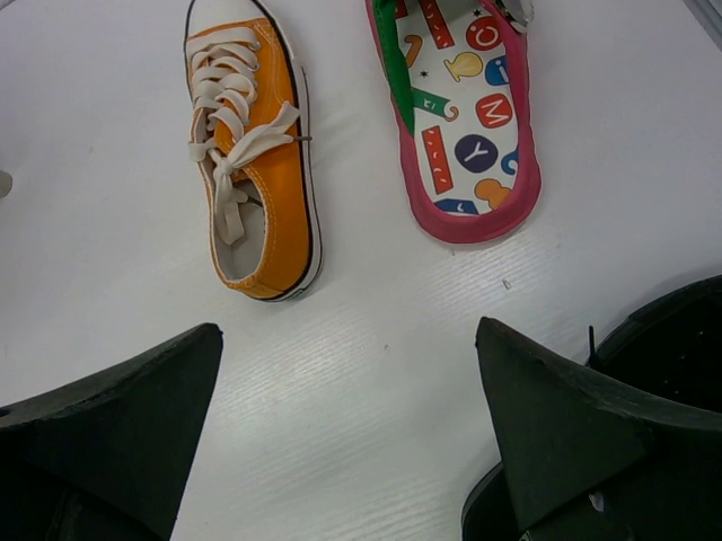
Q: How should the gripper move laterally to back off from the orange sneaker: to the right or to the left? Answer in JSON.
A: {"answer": "right"}
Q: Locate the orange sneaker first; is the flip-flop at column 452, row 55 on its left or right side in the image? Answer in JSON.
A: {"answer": "right"}
